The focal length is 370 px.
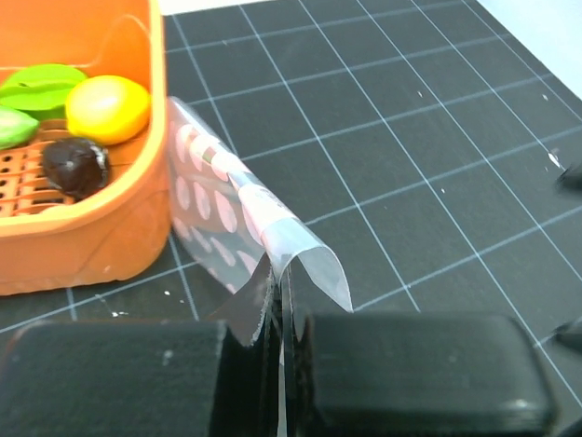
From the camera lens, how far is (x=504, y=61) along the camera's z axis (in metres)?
0.61

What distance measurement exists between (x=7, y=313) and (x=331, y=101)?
1.459 ft

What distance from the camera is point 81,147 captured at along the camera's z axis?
0.34 metres

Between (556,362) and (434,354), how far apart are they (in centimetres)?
45.2

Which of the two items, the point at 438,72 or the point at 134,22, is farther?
the point at 438,72

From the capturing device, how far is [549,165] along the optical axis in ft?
1.67

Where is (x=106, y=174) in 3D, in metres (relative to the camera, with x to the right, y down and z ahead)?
(-0.185, -0.044, 0.364)

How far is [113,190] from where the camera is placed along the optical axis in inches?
8.52

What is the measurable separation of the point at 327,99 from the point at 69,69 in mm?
317

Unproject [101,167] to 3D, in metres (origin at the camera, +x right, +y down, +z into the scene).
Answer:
(-0.185, -0.050, 0.352)

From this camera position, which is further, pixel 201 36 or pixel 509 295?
pixel 201 36

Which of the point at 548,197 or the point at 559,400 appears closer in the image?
the point at 559,400

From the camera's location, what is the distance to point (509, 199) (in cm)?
47.0

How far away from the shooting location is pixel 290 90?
0.51 meters

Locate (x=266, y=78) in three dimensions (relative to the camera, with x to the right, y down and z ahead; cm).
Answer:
(-3.5, -19.9, 52.0)

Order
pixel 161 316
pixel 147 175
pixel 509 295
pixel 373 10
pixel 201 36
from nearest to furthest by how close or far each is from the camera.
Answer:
pixel 147 175 → pixel 161 316 → pixel 509 295 → pixel 201 36 → pixel 373 10

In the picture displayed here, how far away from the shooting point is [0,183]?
14.72 inches

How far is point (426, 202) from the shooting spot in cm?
45.1

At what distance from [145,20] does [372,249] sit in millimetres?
324

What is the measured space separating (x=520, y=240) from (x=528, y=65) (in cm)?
35.8

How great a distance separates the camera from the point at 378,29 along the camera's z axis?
2.007 ft

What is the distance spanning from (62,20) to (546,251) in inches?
23.37

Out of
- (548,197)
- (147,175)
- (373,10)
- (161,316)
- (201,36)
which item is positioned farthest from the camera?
(373,10)
